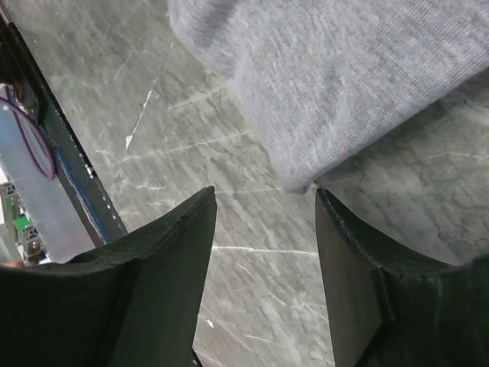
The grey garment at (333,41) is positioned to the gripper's right.
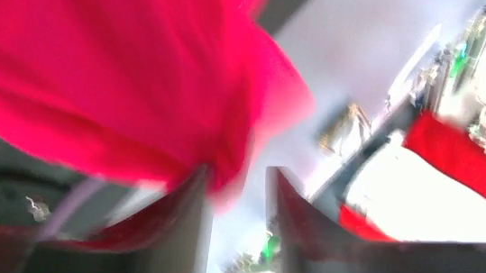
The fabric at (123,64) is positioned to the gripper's left.
